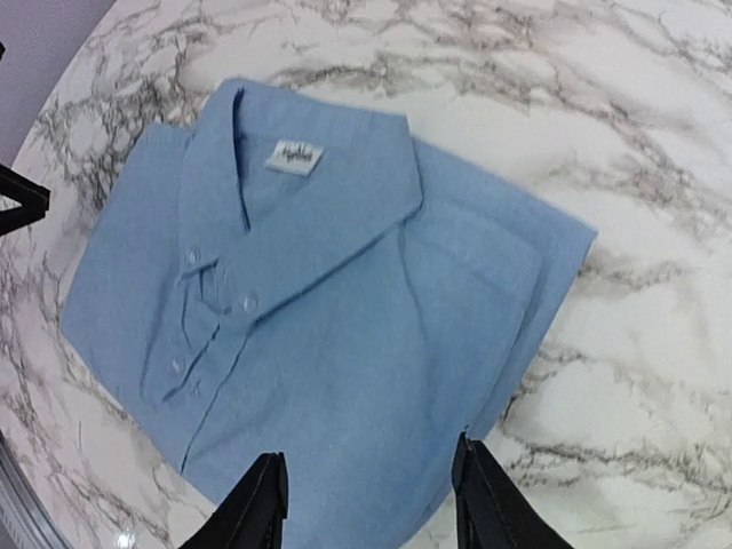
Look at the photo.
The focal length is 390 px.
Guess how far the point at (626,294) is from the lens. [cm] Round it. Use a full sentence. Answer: Looking through the camera, the point at (626,294) is about 17 cm away.
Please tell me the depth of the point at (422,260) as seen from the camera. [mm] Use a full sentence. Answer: Looking through the camera, the point at (422,260) is about 182 mm away.
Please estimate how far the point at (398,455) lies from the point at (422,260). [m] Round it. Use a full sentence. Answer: In the real scene, the point at (398,455) and the point at (422,260) are separated by 0.09 m, point to point.
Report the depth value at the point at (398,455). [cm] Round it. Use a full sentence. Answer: The range from the camera to the point at (398,455) is 16 cm.
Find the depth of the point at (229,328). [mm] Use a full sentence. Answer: The point at (229,328) has a depth from the camera of 200 mm.
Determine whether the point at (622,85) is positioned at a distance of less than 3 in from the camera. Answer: no
